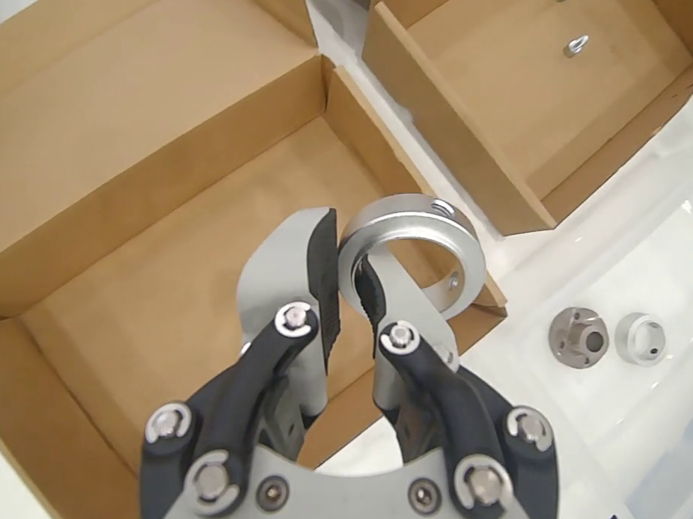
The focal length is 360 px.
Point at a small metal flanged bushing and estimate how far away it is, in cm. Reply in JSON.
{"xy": [578, 337], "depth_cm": 30.5}
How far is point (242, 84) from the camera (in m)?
0.245
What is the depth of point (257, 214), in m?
0.298
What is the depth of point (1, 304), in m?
0.246
